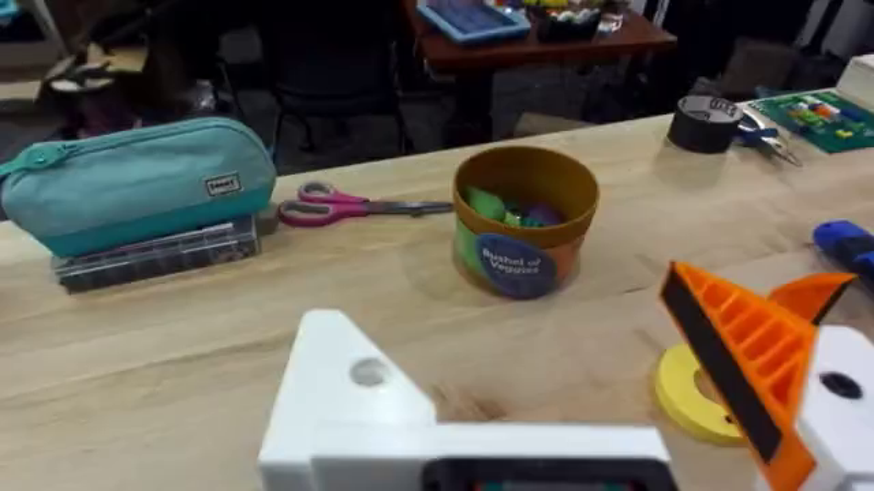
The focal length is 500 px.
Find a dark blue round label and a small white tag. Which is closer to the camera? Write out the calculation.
Dark blue round label: at (515, 262), depth ~ 45.5 cm
Small white tag: at (223, 184), depth ~ 54.6 cm
Compare the depths: 45.5 < 54.6
Closer to the camera: dark blue round label
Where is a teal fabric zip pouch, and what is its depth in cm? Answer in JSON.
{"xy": [134, 180], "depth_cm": 51.5}
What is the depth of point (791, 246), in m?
0.554
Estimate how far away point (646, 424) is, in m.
0.395
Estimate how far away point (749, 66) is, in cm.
224.5
